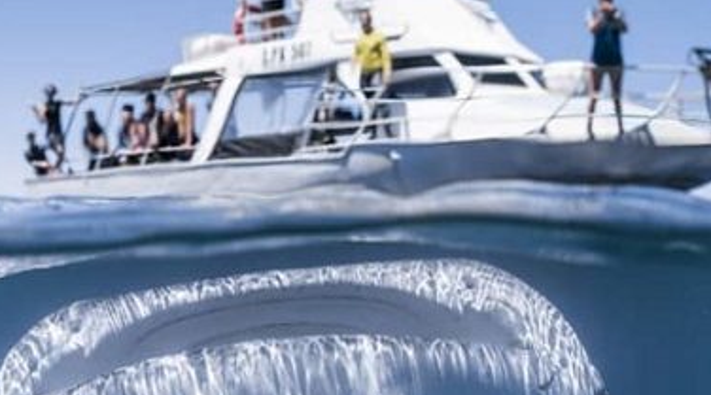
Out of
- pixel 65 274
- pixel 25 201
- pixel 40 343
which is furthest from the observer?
pixel 65 274

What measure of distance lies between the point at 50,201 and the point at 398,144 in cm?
269

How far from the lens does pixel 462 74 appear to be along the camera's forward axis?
12.7 m

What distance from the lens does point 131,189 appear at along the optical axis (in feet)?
43.2

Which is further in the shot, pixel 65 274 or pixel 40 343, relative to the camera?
pixel 65 274

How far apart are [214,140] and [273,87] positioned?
3.63ft

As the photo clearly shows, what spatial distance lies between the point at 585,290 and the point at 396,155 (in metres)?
2.77

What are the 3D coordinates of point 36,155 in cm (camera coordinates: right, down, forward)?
(-349, -45, 1413)

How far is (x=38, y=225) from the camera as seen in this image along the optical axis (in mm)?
8620

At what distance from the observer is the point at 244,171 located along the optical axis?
11.2 meters

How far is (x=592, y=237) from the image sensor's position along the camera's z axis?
966 cm

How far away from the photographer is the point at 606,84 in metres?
9.66

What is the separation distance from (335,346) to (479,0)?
12.6m

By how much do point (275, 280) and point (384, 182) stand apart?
6454mm

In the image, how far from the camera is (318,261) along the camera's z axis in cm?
974

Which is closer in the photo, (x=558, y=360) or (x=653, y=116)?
(x=558, y=360)

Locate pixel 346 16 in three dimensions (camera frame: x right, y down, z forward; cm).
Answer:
(-9, -200, 1402)

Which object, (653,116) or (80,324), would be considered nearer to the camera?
(80,324)

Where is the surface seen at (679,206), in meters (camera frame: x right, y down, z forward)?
(2.40, 0.07, 9.17)

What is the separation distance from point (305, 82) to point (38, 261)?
197 inches

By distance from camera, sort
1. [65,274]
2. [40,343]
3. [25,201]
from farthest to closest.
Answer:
[65,274] > [25,201] > [40,343]

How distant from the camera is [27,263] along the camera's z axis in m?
9.55

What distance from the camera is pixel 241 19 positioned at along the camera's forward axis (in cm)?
1522
